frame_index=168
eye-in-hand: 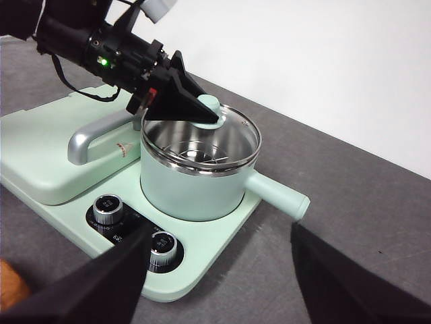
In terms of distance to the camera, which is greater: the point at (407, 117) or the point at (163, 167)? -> The point at (407, 117), by depth.
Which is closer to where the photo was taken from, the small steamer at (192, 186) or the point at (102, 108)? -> The small steamer at (192, 186), by the look of it.
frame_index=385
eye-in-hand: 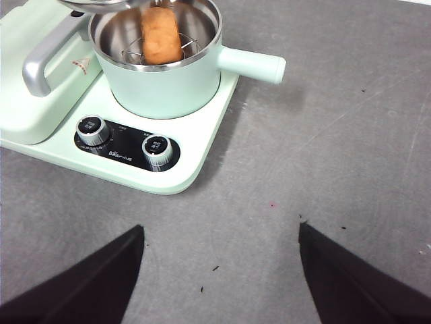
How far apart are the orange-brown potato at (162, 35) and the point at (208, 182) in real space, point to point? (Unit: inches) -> Somewhere around 7.5 inches.
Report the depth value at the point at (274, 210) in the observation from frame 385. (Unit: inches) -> Its depth is about 15.4 inches.
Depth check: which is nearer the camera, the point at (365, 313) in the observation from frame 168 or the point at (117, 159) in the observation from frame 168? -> It looks like the point at (365, 313) in the observation from frame 168 is nearer.
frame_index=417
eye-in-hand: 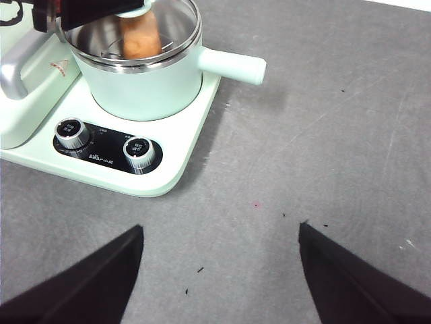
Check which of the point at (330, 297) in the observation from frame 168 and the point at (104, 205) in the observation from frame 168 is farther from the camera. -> My answer is the point at (104, 205) in the observation from frame 168.
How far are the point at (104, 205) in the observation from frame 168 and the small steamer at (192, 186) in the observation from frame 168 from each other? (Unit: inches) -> It's about 4.3 inches.
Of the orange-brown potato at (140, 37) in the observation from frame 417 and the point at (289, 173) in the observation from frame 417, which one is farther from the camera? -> The point at (289, 173) in the observation from frame 417, it's more distant.
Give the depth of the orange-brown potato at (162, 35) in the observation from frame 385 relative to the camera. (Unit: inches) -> The depth is 13.9 inches.
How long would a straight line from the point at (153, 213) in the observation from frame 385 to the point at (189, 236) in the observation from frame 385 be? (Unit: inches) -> I'd say 2.2 inches.
